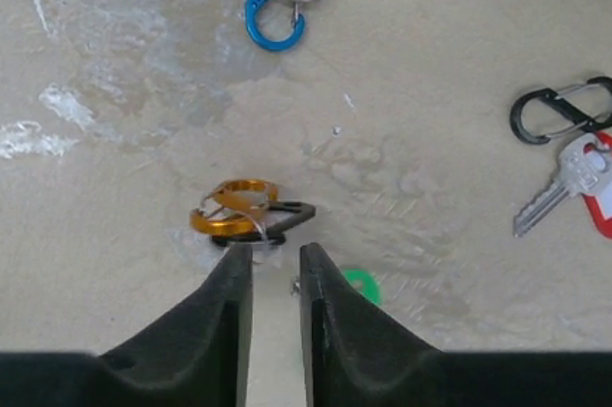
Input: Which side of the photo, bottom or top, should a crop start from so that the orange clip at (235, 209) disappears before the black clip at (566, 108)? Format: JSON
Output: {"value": "bottom"}
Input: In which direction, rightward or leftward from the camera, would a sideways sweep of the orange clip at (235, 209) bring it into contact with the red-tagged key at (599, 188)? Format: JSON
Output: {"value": "rightward"}
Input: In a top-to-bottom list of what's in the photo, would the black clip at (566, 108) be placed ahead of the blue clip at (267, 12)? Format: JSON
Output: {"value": "no"}
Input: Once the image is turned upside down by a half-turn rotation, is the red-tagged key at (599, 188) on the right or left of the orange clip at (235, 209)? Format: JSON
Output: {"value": "left"}
